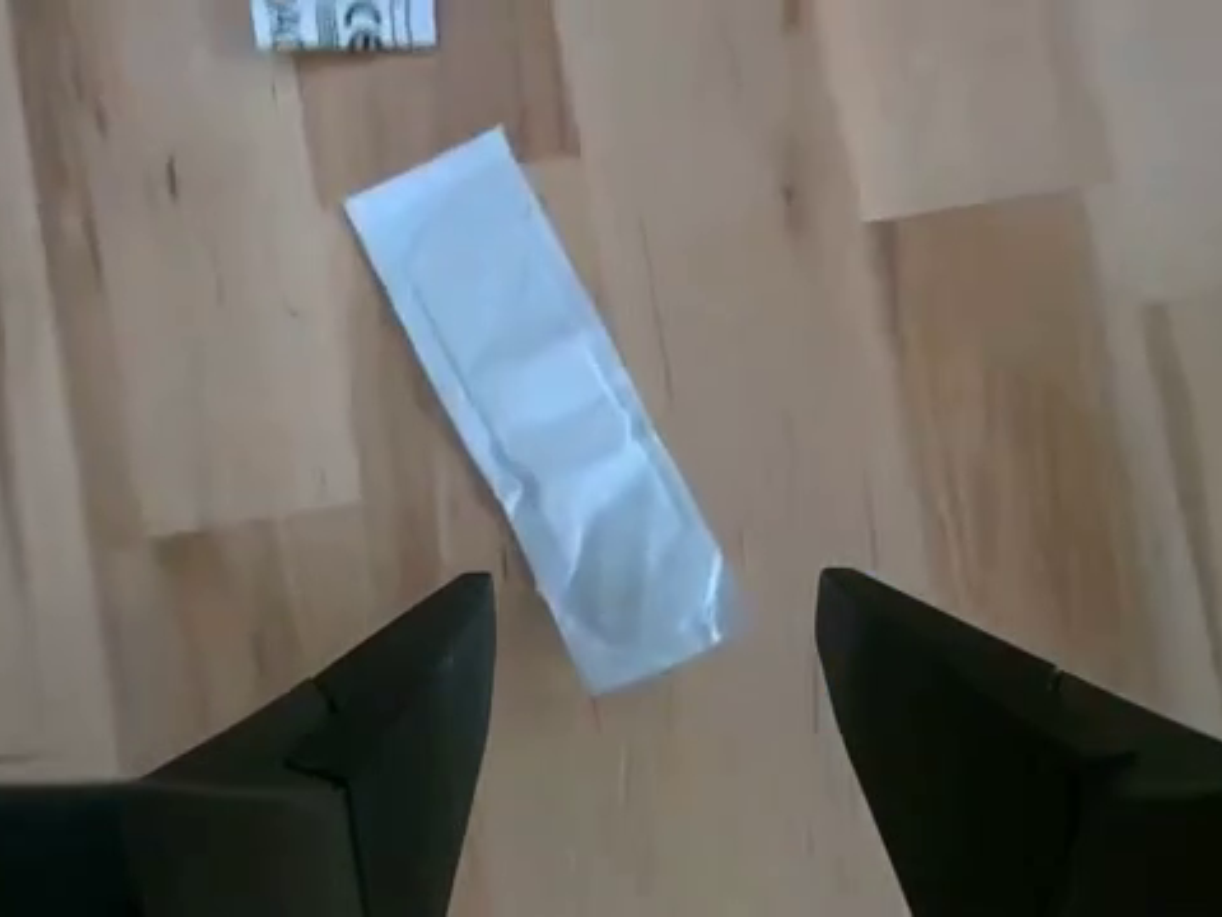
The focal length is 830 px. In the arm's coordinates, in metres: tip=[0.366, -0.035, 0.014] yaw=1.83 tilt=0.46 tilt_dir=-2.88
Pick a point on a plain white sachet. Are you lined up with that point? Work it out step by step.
Plain white sachet: at (487, 294)
Where the gripper would land: (657, 588)
Error right in the picture ≈ -0.028 m
Error up in the picture ≈ 0.047 m
Picture right, in the arm's axes = (cos(yaw), sin(yaw)) = (cos(1.83), sin(1.83)) = (-0.256, 0.967)
Picture up, in the arm's axes = (-sin(yaw), cos(yaw)) = (-0.967, -0.256)
Move = error right * picture right + error up * picture up = -0.028 * (-0.256, 0.967) + 0.047 * (-0.967, -0.256) = (-0.038, -0.039) m
Target = tip + move = (0.366, -0.035) + (-0.038, -0.039) = (0.328, -0.074) m
Distance to move = sqrt((-0.038)^2 + (-0.039)^2) = 0.054 m
Lined up (within 0.02 m)? 0.054 >= 0.02, so no
